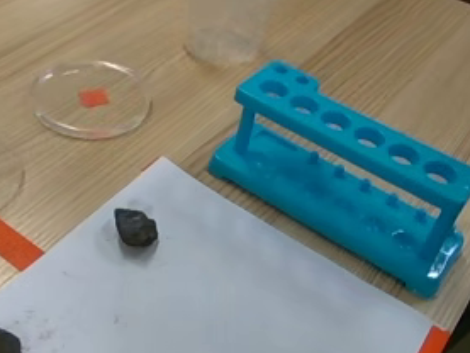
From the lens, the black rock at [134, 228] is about 40.1cm away.
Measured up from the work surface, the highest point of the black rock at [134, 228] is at 1.8cm.
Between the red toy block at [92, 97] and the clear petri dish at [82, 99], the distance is 0.8cm.
